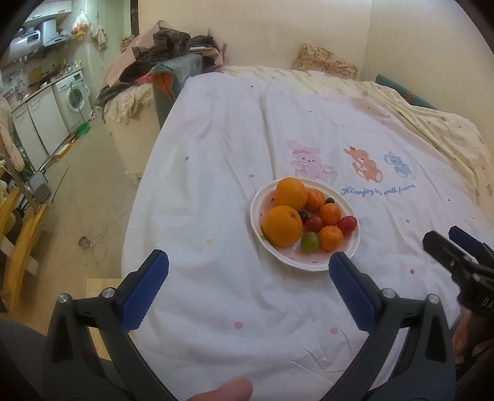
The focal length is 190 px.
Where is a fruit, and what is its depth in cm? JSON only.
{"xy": [282, 226], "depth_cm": 26.3}
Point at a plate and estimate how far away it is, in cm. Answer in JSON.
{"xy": [316, 261], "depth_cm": 26.8}
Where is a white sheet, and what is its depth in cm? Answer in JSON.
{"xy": [230, 312], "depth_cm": 20.6}
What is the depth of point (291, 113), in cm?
59.2
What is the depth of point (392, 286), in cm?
22.5
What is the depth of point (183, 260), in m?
0.24
